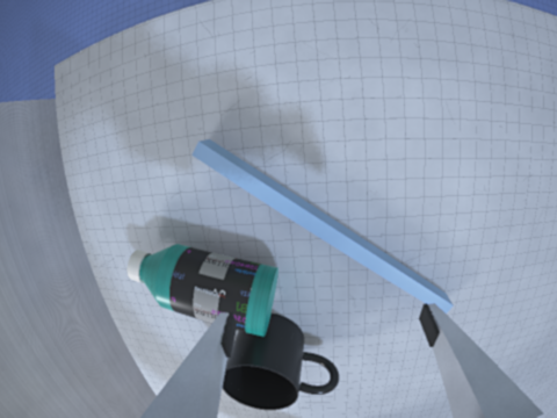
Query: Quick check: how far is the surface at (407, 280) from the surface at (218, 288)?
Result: 6 in
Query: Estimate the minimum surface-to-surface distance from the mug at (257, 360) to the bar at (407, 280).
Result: 4 in
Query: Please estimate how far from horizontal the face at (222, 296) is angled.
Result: 29°
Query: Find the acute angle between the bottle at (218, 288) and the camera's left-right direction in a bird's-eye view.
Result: 9°
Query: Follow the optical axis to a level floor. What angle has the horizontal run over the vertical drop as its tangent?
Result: 20°
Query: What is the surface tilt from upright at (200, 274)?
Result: 37°
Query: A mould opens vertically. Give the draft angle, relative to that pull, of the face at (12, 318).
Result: 0°
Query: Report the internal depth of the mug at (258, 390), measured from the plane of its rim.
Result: 3 in
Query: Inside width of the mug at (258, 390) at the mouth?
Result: 3 in
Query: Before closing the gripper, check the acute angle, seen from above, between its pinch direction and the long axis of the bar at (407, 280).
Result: 35°
